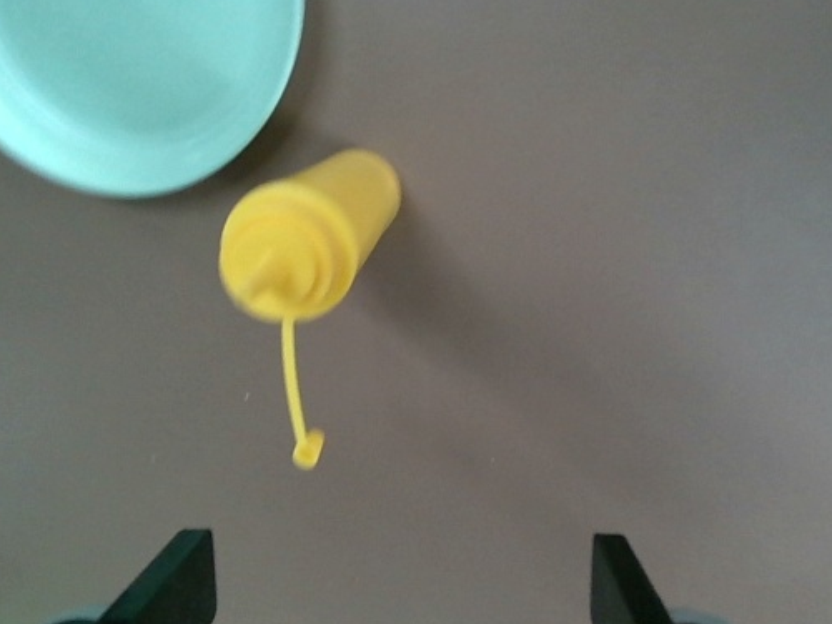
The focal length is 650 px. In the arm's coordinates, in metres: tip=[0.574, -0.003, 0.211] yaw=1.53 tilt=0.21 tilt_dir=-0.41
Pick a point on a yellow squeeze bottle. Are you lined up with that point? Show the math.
Yellow squeeze bottle: pixel (302, 235)
Spot straight below the gripper: (456, 305)
Error right in the image ~ -0.041 m
Error up in the image ~ 0.069 m
Image right, in the arm's axes = (cos(yaw), sin(yaw)) = (cos(1.53), sin(1.53)) = (0.041, 0.999)
Image up, in the arm's axes = (-sin(yaw), cos(yaw)) = (-0.999, 0.041)
Move = error right * image right + error up * image up = -0.041 * (0.041, 0.999) + 0.069 * (-0.999, 0.041) = (-0.071, -0.038) m
Goal = tip + move = (0.574, -0.003) + (-0.071, -0.038) = (0.503, -0.041) m
Distance to move = sqrt((-0.071)**2 + (-0.038)**2) = 0.081 m
Lined up (within 0.02 m)? 0.081 >= 0.02, so no
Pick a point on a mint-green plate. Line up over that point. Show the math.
Mint-green plate: pixel (120, 45)
Spot straight below the gripper: (456, 305)
Error right in the image ~ -0.172 m
Error up in the image ~ 0.141 m
Image right, in the arm's axes = (cos(yaw), sin(yaw)) = (cos(1.53), sin(1.53)) = (0.041, 0.999)
Image up, in the arm's axes = (-sin(yaw), cos(yaw)) = (-0.999, 0.041)
Move = error right * image right + error up * image up = -0.172 * (0.041, 0.999) + 0.141 * (-0.999, 0.041) = (-0.148, -0.166) m
Goal = tip + move = (0.574, -0.003) + (-0.148, -0.166) = (0.426, -0.169) m
Distance to move = sqrt((-0.148)**2 + (-0.166)**2) = 0.222 m
Lined up before moving (within 0.02 m)? 0.222 >= 0.02, so no
